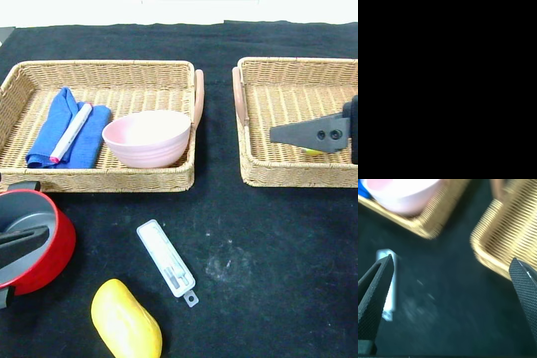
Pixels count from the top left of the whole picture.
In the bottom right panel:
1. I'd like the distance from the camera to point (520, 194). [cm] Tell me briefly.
Estimated at 30.5 centimeters.
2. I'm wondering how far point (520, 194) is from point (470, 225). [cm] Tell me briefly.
Approximately 10.5 centimeters.
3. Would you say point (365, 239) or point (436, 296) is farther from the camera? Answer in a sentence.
The farther one is point (365, 239).
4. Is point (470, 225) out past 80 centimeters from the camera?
no
